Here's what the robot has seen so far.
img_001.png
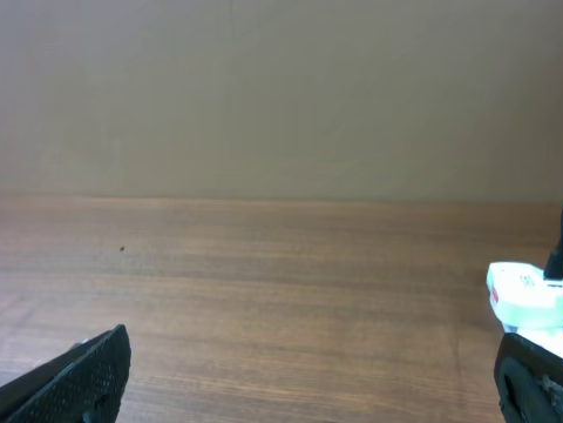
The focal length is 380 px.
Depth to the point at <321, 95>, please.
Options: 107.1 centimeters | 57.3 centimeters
57.3 centimeters
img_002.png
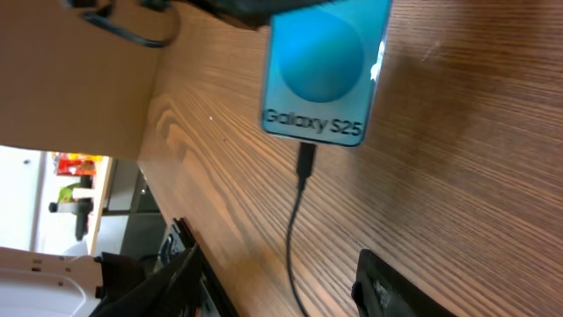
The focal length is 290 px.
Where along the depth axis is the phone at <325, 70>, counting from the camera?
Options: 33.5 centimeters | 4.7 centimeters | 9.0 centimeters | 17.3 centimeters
17.3 centimeters
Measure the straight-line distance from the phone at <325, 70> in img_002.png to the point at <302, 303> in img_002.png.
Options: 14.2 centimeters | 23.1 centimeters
23.1 centimeters
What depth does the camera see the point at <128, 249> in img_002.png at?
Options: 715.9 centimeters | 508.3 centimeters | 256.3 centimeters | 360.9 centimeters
256.3 centimeters
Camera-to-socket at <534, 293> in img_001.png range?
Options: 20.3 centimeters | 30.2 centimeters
30.2 centimeters
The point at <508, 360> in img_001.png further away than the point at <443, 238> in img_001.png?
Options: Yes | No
No
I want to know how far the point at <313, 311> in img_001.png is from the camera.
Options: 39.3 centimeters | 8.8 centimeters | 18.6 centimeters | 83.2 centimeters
39.3 centimeters
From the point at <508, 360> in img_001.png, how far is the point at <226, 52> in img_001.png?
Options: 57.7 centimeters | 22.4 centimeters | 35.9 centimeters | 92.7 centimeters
57.7 centimeters
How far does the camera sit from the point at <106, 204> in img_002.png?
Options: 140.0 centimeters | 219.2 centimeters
219.2 centimeters
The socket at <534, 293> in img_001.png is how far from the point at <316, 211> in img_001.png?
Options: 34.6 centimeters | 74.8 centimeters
34.6 centimeters
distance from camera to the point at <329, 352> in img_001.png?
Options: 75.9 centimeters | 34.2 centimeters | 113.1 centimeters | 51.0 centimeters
34.2 centimeters
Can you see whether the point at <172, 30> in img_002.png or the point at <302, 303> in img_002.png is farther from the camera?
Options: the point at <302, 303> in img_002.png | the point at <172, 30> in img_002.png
the point at <172, 30> in img_002.png
